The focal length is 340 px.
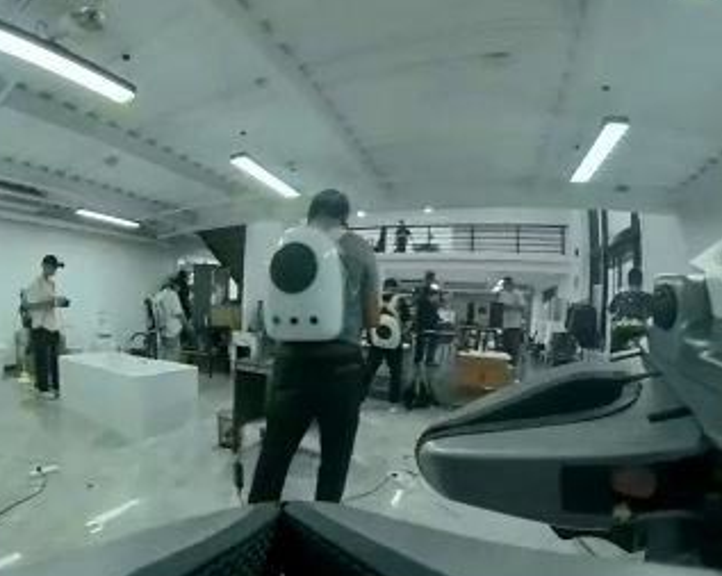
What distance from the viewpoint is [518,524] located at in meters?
1.71

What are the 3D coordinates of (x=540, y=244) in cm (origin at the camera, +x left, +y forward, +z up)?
(-287.8, 552.5, 72.8)

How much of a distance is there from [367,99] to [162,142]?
199.2cm

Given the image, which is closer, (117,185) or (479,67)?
(479,67)

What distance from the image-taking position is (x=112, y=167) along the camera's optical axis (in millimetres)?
3275

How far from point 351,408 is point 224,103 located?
2.51 metres

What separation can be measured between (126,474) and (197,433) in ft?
2.93

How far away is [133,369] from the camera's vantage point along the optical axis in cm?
240.7

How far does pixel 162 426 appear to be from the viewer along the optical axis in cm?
238.9

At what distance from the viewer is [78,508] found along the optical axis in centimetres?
115.5

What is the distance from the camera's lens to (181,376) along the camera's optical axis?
8.690ft

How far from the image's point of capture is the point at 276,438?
123.0 centimetres

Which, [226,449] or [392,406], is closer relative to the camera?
[226,449]

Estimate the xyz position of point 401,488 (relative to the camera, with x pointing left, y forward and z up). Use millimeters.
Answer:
(-315, 2039, -1276)

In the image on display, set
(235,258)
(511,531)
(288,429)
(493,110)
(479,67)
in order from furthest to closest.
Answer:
1. (235,258)
2. (493,110)
3. (479,67)
4. (511,531)
5. (288,429)

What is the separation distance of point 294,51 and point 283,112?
2.369 ft

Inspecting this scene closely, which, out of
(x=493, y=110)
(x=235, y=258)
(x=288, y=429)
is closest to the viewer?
(x=288, y=429)

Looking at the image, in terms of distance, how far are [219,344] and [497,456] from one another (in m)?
5.45

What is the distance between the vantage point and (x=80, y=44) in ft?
4.96

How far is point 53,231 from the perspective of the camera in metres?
3.81

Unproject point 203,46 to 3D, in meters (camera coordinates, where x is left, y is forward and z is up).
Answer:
(0.891, 1.844, 1.572)

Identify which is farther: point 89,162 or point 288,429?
point 89,162

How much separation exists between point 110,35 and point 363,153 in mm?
2417
